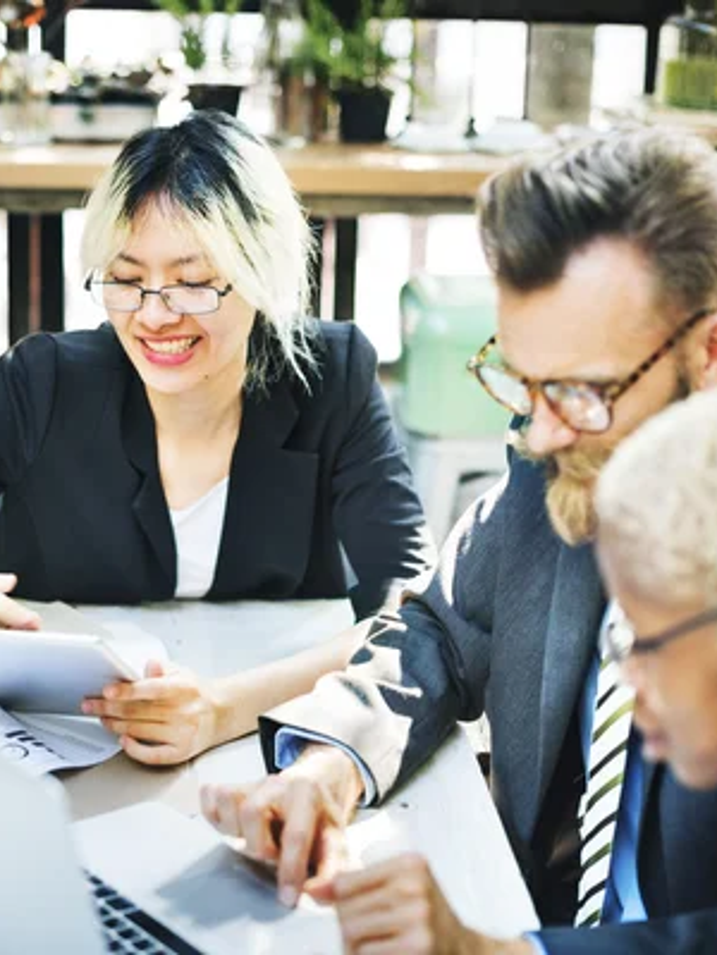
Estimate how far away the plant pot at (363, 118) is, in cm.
357.8
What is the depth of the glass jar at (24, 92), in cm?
348.6
